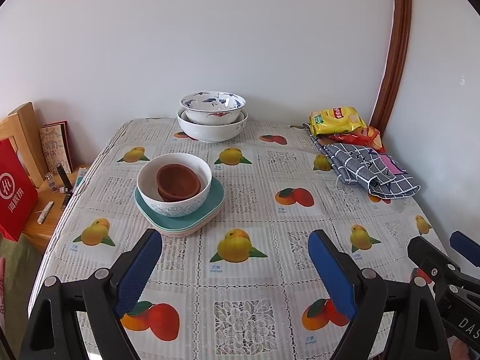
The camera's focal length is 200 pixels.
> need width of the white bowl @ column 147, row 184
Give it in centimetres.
12.1 cm
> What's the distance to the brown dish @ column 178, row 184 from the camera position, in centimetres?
32.5 cm
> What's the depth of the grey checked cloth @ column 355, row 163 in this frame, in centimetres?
42.8 cm
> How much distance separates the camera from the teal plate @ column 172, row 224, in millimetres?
289 mm
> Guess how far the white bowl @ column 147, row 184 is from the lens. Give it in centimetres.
31.1 cm
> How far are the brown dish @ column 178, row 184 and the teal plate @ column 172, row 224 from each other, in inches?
2.7 in
